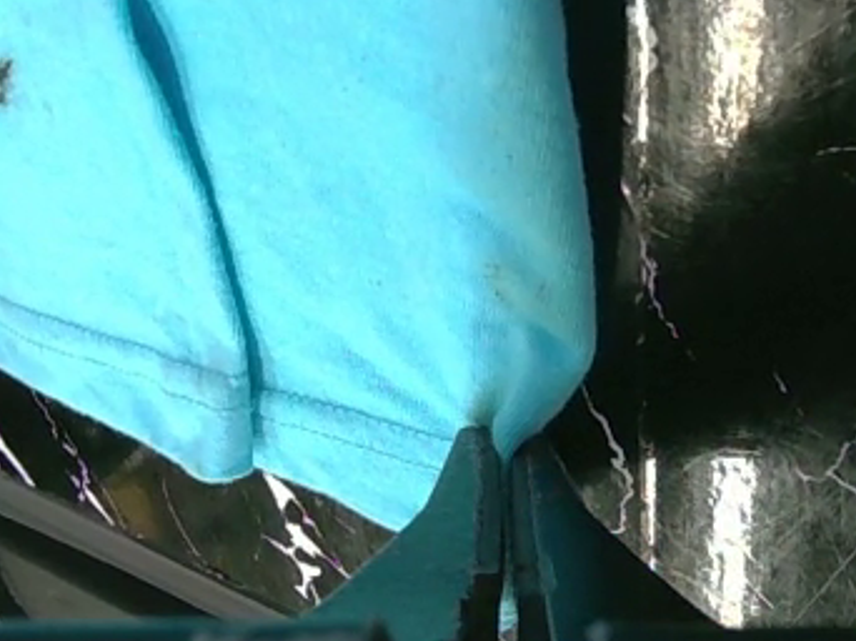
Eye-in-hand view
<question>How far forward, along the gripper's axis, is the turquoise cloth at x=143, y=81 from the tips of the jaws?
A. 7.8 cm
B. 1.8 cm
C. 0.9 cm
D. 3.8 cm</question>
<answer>D.</answer>
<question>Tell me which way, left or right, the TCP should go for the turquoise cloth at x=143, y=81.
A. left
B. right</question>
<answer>A.</answer>
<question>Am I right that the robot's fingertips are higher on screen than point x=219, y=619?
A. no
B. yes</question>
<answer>B.</answer>
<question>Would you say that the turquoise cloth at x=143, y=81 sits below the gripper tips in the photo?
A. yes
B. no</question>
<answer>B.</answer>
